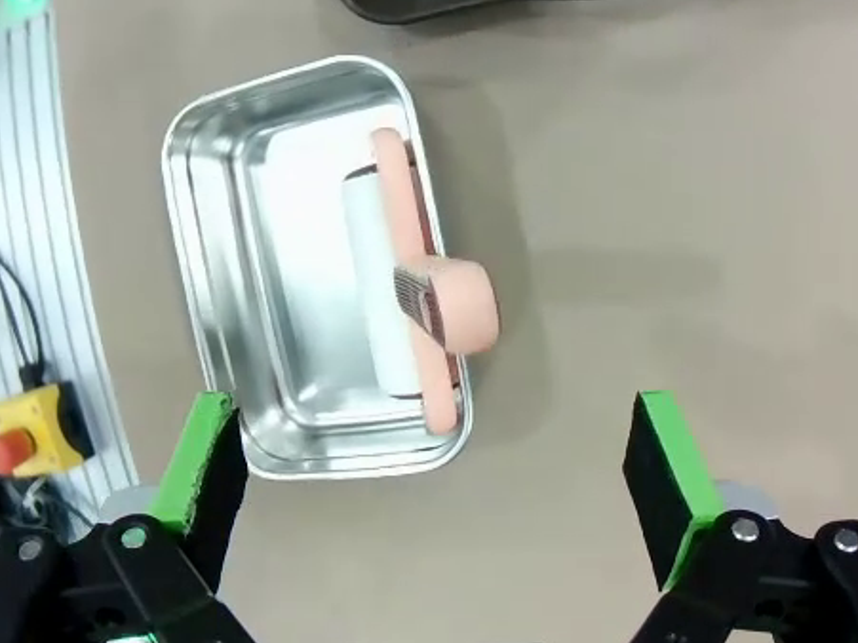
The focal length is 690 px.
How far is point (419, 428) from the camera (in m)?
0.326
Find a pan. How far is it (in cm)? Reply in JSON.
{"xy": [250, 261], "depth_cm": 35.6}
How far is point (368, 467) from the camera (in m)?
0.297
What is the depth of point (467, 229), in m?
0.337
